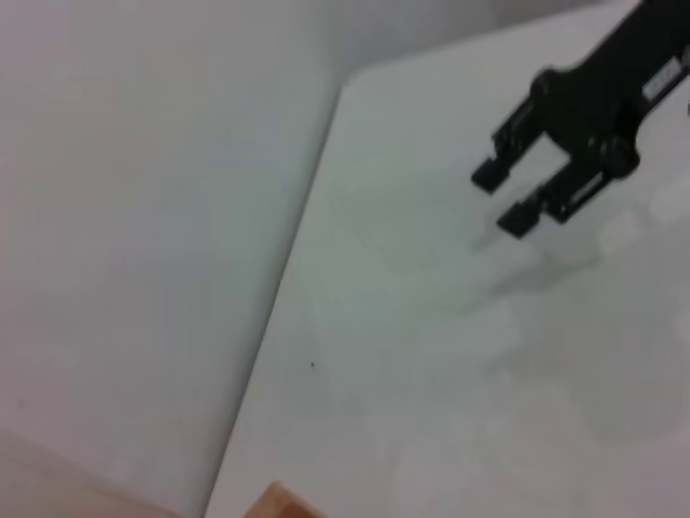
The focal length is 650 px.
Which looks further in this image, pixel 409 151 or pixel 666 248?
pixel 409 151

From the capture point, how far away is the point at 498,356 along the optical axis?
439 millimetres

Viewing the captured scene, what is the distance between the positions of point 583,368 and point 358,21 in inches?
18.74

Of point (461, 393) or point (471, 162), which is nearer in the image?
point (461, 393)

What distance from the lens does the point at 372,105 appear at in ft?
2.182

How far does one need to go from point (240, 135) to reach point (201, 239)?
107 millimetres

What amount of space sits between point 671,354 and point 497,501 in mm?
133

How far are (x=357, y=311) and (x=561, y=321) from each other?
156 millimetres

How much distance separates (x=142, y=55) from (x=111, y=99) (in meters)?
0.041

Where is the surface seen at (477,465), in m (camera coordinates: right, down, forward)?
(0.085, 0.124, 0.403)

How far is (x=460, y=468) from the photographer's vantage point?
406 millimetres

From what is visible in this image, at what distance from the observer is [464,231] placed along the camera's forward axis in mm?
514

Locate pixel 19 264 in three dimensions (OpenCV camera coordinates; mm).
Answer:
(-189, 2, 394)

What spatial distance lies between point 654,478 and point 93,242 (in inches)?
14.36

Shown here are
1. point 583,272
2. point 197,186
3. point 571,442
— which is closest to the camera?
point 571,442

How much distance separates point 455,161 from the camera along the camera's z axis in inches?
22.19

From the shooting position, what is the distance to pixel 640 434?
1.216 ft

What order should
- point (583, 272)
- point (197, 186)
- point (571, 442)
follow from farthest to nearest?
point (197, 186) > point (583, 272) > point (571, 442)

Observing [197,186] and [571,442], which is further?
[197,186]

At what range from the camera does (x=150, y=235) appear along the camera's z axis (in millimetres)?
476

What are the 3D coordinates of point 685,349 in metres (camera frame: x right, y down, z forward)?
(0.202, 0.051, 0.387)

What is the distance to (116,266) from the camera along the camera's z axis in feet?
1.477

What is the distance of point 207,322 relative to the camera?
1.688 feet
